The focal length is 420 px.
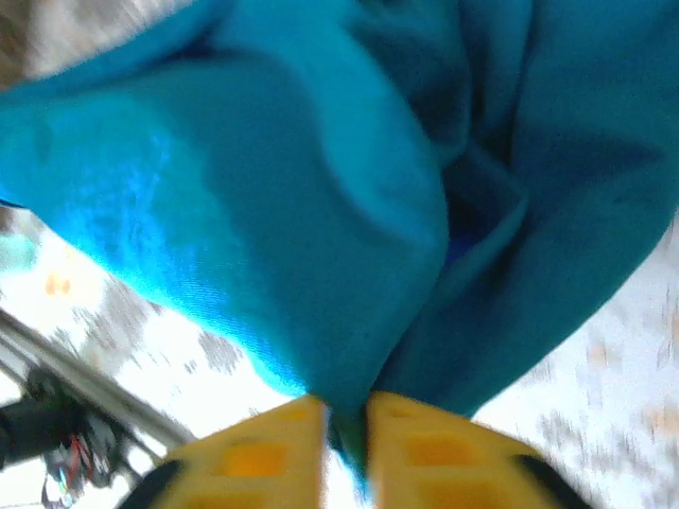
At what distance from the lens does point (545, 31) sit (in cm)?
20.7

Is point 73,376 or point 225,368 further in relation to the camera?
point 73,376

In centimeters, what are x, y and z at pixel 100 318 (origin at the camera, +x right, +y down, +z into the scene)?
(-26.3, 7.0, 44.6)

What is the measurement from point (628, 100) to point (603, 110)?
1.1cm

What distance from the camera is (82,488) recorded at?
1.469 feet

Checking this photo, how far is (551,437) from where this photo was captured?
220 millimetres

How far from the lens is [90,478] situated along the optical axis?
1.415 ft

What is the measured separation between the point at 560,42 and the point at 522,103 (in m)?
0.034

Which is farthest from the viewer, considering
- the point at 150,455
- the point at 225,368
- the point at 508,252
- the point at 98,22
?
the point at 98,22

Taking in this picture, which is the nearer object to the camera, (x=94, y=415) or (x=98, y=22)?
(x=94, y=415)

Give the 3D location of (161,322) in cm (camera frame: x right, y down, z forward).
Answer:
(-17.2, 6.5, 39.2)

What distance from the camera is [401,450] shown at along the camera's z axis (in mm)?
66

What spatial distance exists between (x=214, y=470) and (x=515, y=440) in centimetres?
4.8

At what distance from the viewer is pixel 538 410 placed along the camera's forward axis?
0.224 metres

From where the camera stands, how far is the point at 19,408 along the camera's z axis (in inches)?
16.48

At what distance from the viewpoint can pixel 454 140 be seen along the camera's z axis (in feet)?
0.678

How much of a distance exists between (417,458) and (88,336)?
1.610 feet
